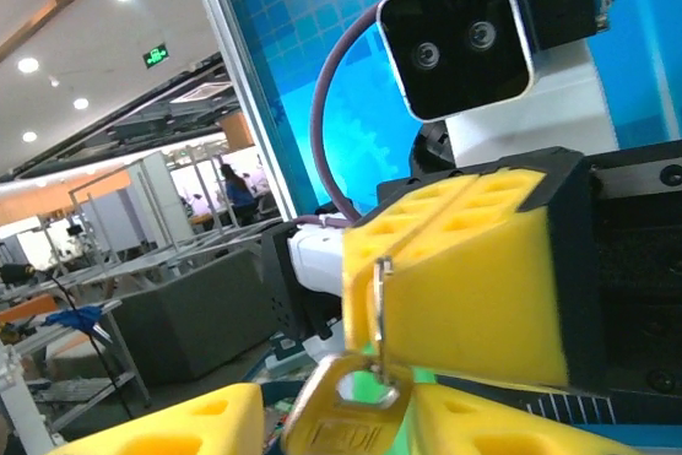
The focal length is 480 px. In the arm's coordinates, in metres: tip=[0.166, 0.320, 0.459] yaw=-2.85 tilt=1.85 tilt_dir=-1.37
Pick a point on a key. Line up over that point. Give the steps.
Key: pixel (331, 432)
Spot straight below the gripper: (344, 434)
Error right in the image ≈ -0.002 m
Error up in the image ≈ -0.006 m
Image right, in the arm's axes = (cos(yaw), sin(yaw)) = (cos(-2.85), sin(-2.85)) = (-0.958, -0.287)
Image up, in the arm's axes = (-sin(yaw), cos(yaw)) = (0.287, -0.958)
Move = error right × image right + error up × image up = -0.002 × (-0.958, -0.287) + (-0.006) × (0.287, -0.958) = (0.000, 0.006) m
Target = tip + move = (0.166, 0.320) + (0.000, 0.006) = (0.166, 0.326) m
Length of the move = √(0.000² + 0.006²) = 0.006 m
Already lined up (within 0.02 m)? 0.006 < 0.02, so yes
